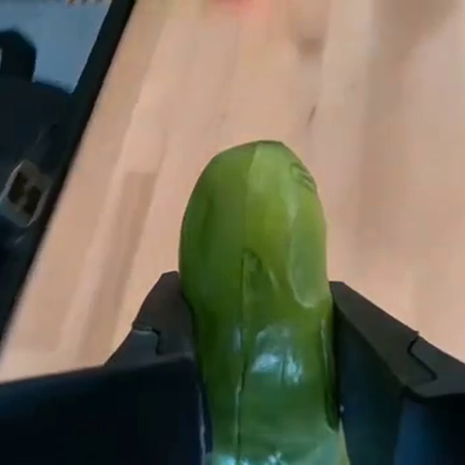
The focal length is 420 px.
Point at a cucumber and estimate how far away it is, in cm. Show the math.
Pixel: (251, 249)
Edges: (192, 311), (331, 299)
Size in pixels = √((331 - 192)² + (311 - 299)²) = 140 px
True size ≈ 2.8 cm
Depth = focal length · true size / size in pixels = 420 · 2.8 / 140 = 8.4 cm
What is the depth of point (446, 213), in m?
0.351
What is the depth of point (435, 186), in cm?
36.2
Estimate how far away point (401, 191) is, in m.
0.365
